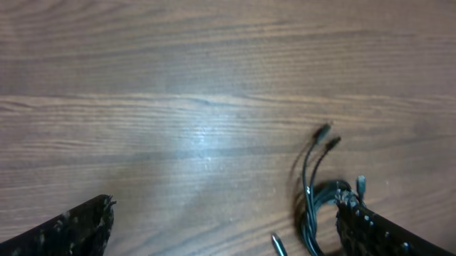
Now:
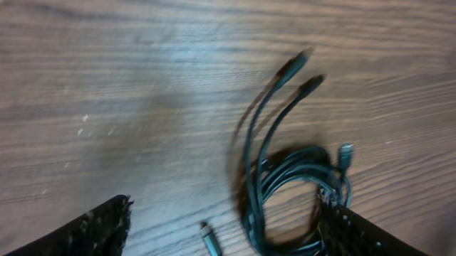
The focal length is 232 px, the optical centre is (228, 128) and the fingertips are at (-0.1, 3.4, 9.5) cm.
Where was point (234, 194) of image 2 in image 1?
[291, 213]
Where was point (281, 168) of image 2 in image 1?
[321, 194]
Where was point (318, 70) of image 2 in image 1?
[336, 134]
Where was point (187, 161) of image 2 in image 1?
[263, 188]
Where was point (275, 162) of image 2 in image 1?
[316, 191]
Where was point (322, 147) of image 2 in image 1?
[344, 182]
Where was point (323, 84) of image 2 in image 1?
[340, 142]
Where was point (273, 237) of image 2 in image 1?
[320, 248]
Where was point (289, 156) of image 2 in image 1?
[326, 185]
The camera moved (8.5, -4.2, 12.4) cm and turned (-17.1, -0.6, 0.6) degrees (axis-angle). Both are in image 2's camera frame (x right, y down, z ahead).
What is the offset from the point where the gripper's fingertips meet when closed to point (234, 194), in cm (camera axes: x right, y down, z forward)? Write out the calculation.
In image 1: (291, 213)
Lens distortion: small
Corrected for the turn = (291, 213) rotated by (17.1, 0.6, -0.6) degrees = (290, 140)
Disparity in x = 290 - 234 = 56 px
Pixels from centre = 290 - 228 = 62 px
Depth = (focal length * move right - pixels from centre * move ahead) / disparity = (232 * 8.5 - 62 * 12.4) / 56 = (1972 - 768.8) / 56 = 1203.2 / 56 = 21.5 cm
Right of the camera = (x - centre x) * depth / focal length = (234 - 228) * 21.5 / 232 = 0.6 cm
Down from the camera = (y - centre y) * depth / focal length = (194 - 128) * 21.5 / 232 = 6.1 cm
Offset = (right, down, depth) - fingertips = (0.6, 6.1, 21.5) - (-0.1, 3.4, 9.5) = (0.7, 2.7, 12.0) cm
Would closing now pinch that exact spot? no
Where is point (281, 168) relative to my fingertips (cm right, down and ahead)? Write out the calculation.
In image 1: (321, 194)
Lens distortion: small
Corrected for the turn = (321, 194) rotated by (17.1, 0.6, -0.6) degrees = (321, 122)
Disparity in y = 122 - 168 = -46 px
Pixels from centre = 122 - 128 = -6 px
Depth = (focal length * move down - pixels from centre * move ahead) / disparity = (232 * (-4.2) - (-6) * 12.4) / (-46) = (-974.4 - (-74.4)) / (-46) = -900 / (-46) = 19.6 cm
Right of the camera = (x - centre x) * depth / focal length = (281 - 228) * 19.6 / 232 = 4.5 cm
Down from the camera = (y - centre y) * depth / focal length = (168 - 128) * 19.6 / 232 = 3.4 cm
Offset = (right, down, depth) - fingertips = (4.5, 3.4, 19.6) - (-0.1, 3.4, 9.5) = (4.6, 0.0, 10.1) cm
Would closing now pinch that exact spot? no
